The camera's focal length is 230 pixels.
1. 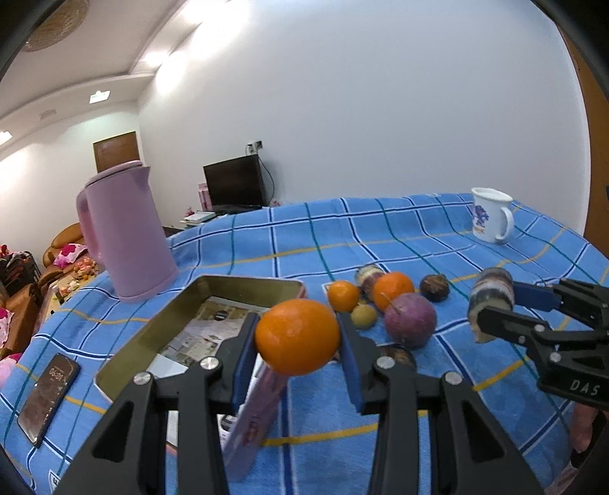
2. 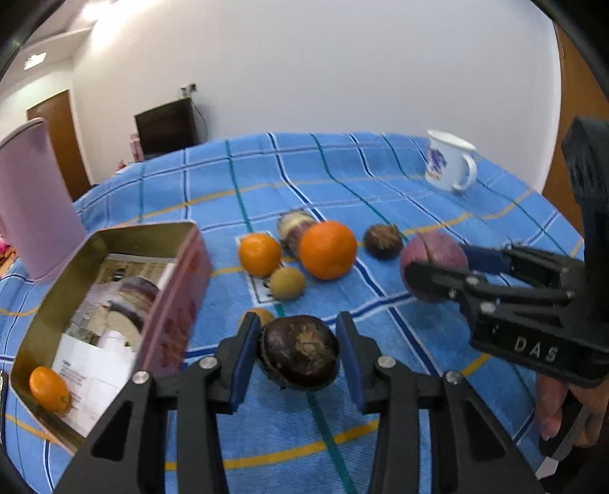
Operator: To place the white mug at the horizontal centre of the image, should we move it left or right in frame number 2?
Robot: left
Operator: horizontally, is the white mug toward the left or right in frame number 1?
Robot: right
